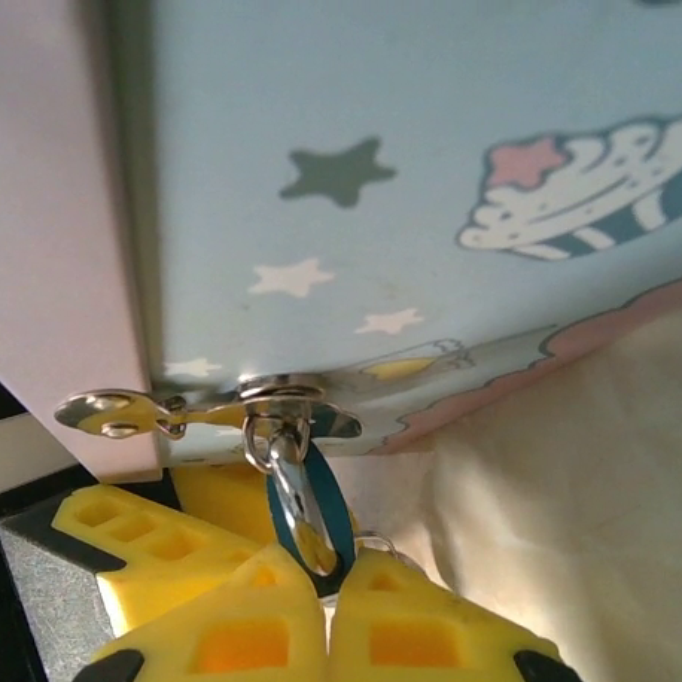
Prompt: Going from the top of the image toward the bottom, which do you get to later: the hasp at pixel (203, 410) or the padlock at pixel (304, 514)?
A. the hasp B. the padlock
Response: B

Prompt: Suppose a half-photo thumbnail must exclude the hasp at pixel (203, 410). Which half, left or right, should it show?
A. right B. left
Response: A

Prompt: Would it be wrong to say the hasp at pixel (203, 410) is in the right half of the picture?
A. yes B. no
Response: A

